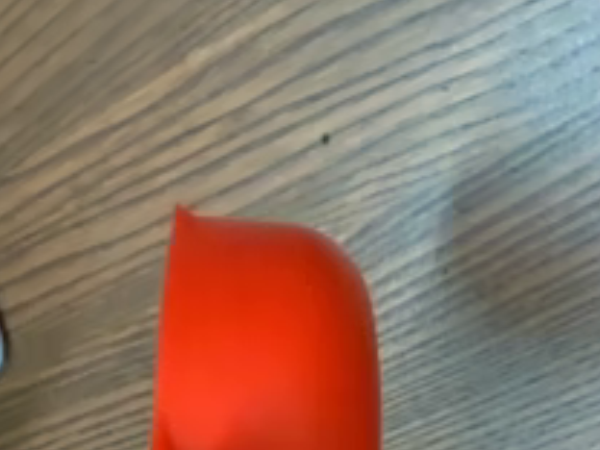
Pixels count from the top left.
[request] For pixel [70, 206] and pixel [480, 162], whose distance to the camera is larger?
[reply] pixel [70, 206]
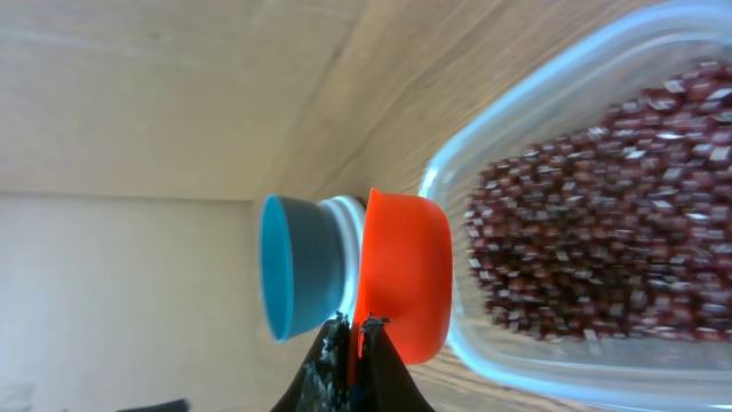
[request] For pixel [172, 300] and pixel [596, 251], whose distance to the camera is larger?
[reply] pixel [172, 300]
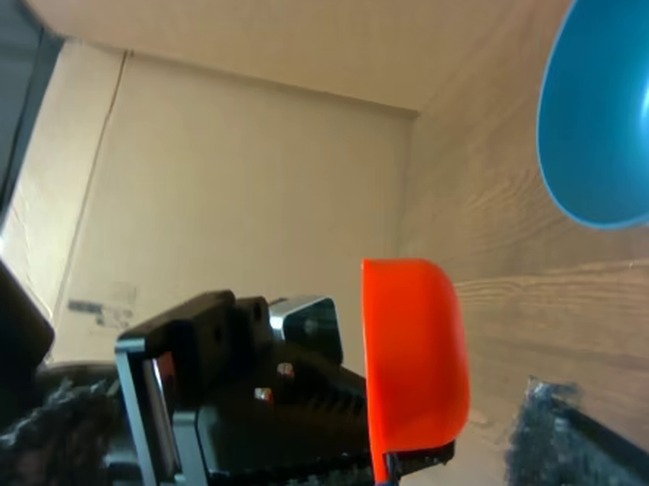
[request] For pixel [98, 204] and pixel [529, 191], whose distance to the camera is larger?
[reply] pixel [98, 204]
